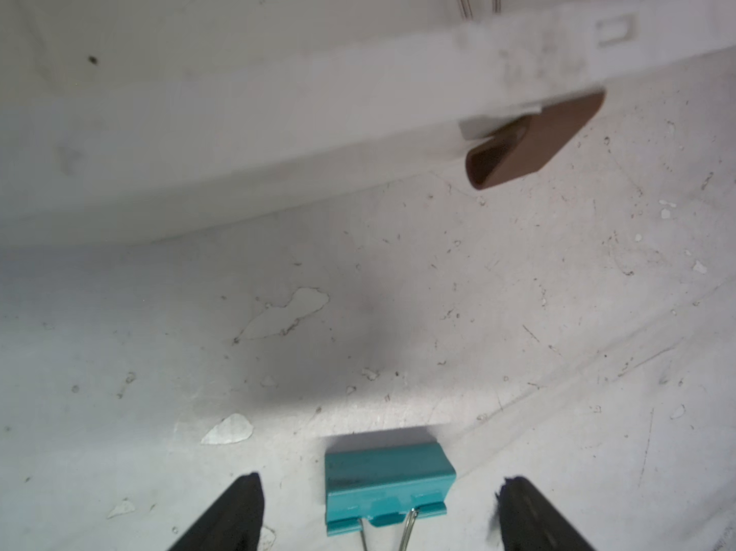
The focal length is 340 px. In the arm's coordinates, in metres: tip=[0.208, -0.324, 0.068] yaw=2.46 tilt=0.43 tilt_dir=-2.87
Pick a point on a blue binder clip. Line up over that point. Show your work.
Blue binder clip: at (386, 485)
Going straight down, the gripper lands at: (357, 418)
Offset right in the image ≈ 0.007 m
Offset up in the image ≈ -0.019 m
Image right, in the arm's axes = (cos(yaw), sin(yaw)) = (cos(2.46), sin(2.46)) = (-0.777, 0.630)
Image up, in the arm's axes = (-sin(yaw), cos(yaw)) = (-0.630, -0.777)
Move = offset right × image right + offset up × image up = 0.007 × (-0.777, 0.630) + (-0.019) × (-0.630, -0.777) = (0.007, 0.019) m
New position = tip + move = (0.208, -0.324) + (0.007, 0.019) = (0.215, -0.305) m
Distance to move = √(0.007² + 0.019²) = 0.02025 m
Lined up to begin with (within 0.02 m)? 0.02025 ≥ 0.02, so no
